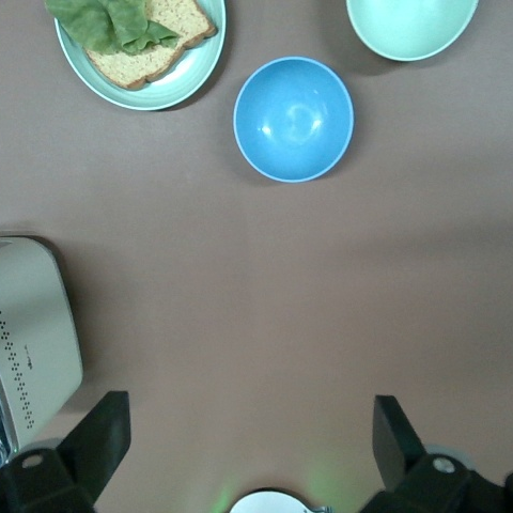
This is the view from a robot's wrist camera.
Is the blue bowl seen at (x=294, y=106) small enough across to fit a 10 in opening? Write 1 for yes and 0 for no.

1

